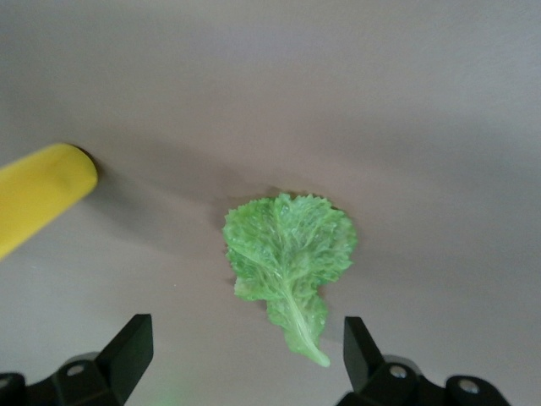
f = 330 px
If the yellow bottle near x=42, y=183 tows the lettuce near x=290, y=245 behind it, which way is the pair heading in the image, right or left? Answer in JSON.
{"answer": "left"}

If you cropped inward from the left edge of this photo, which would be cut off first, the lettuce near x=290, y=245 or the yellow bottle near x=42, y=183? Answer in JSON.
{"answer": "the yellow bottle"}

